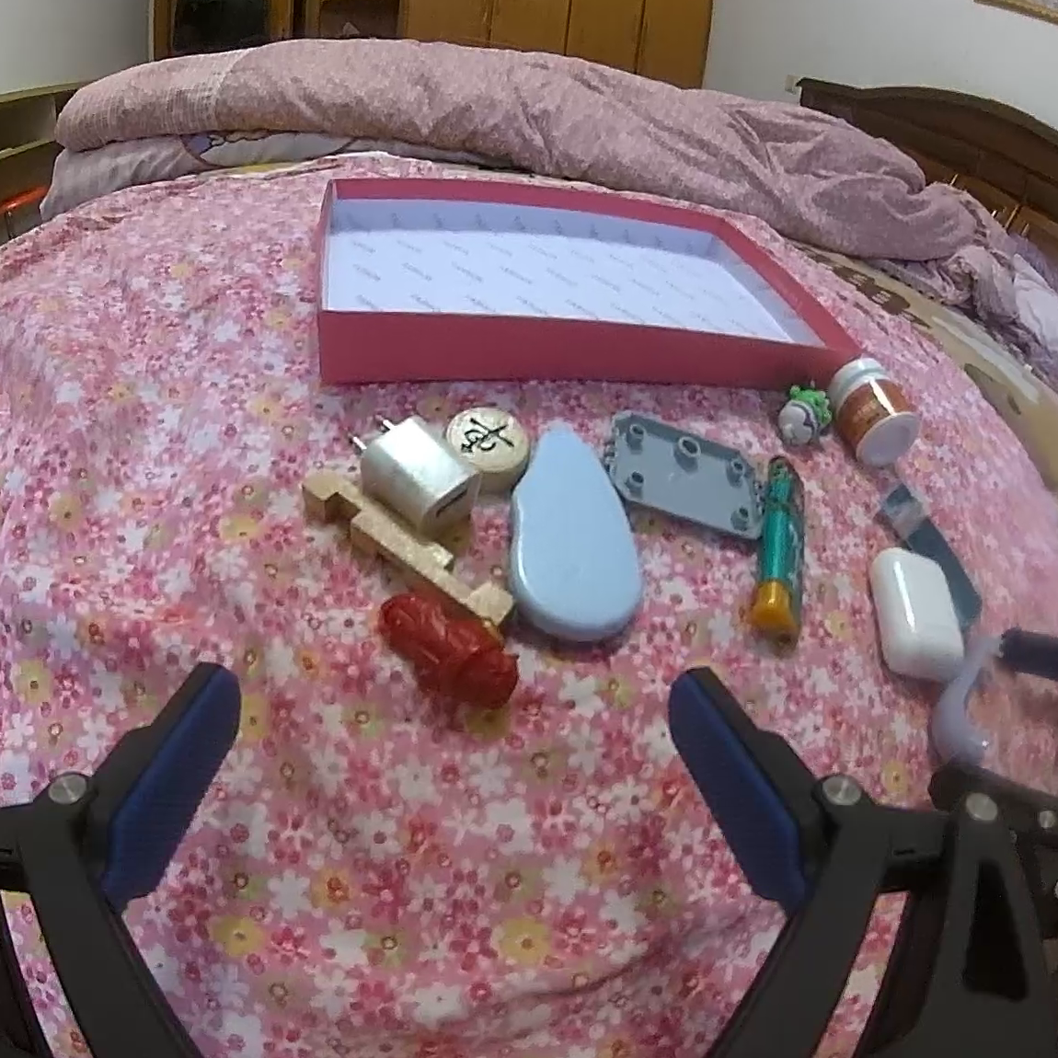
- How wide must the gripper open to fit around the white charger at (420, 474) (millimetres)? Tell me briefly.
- Approximately 27 mm.
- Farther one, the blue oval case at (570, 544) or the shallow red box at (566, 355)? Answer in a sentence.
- The shallow red box is the farther one.
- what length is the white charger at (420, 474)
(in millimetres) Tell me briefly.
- Approximately 39 mm.
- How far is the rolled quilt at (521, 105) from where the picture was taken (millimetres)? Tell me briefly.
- Somewhere near 654 mm.
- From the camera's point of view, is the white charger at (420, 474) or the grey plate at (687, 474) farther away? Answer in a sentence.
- I'd go with the grey plate.
